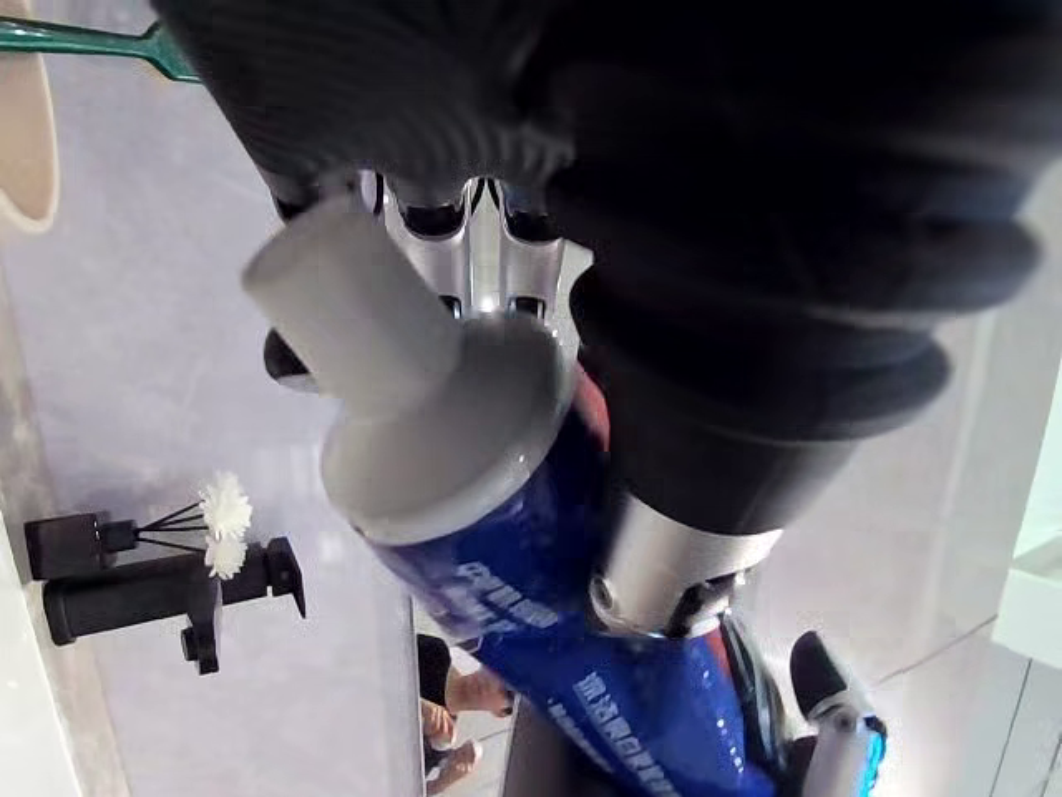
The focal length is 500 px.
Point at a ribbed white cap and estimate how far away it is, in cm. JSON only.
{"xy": [334, 283], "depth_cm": 7.4}
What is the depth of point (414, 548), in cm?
8.7
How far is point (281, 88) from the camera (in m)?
0.058
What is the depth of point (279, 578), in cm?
41.4
